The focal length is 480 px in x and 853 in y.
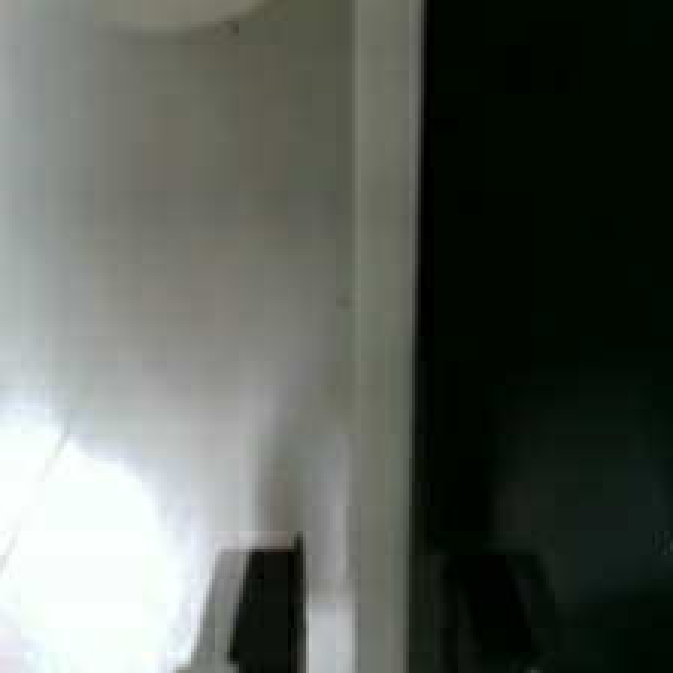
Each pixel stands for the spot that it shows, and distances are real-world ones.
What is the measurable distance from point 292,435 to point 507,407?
0.125 feet

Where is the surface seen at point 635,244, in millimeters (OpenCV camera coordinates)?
(49, -9, 78)

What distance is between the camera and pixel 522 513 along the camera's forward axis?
0.089m

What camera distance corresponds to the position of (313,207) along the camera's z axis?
0.076m

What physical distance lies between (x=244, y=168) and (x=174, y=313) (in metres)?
0.018

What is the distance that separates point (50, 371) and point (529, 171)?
0.082 meters

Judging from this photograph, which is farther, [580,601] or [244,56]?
[580,601]

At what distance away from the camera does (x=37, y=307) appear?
8.0 cm

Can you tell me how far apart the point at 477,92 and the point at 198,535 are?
0.211 ft

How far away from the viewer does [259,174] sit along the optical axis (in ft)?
0.246

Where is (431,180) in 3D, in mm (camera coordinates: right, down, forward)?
(15, -14, 76)

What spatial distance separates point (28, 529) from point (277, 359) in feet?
0.165

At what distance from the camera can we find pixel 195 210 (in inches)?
3.01

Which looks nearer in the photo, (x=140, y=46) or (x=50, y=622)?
(x=140, y=46)

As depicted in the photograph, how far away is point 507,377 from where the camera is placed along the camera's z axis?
0.274 feet

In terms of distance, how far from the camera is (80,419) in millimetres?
84

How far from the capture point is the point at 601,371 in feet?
0.271

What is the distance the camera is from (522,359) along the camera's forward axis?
0.083 meters

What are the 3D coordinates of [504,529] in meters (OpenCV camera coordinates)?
(0.031, 0.020, 0.089)

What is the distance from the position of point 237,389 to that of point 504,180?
4.8cm
